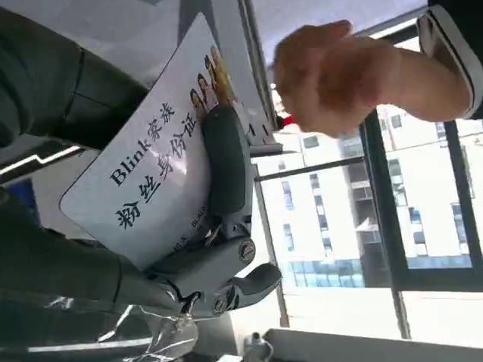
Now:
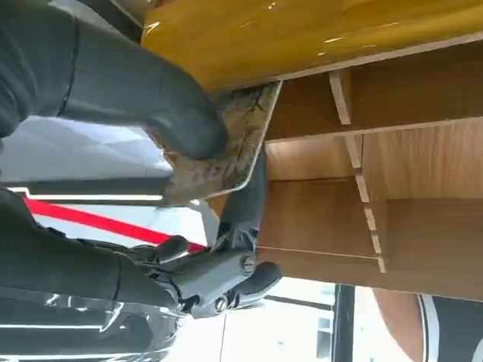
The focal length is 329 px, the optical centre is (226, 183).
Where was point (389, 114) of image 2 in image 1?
out of view
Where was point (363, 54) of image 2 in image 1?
out of view
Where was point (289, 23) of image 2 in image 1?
out of view
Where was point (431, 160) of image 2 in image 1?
out of view
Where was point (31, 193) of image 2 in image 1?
[41, 157]
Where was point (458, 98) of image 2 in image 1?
out of view
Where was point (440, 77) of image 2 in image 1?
out of view
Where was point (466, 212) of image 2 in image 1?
out of view
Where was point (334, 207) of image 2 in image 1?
out of view
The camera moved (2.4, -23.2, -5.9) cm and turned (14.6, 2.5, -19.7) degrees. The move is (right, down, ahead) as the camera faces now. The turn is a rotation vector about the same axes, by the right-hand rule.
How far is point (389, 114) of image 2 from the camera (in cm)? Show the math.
Same point in image 1: out of view, so can't triangulate
Estimated depth: about 12.1 cm
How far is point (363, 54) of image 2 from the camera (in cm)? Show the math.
Same point in image 1: out of view, so can't triangulate
Estimated depth: about 10.2 cm
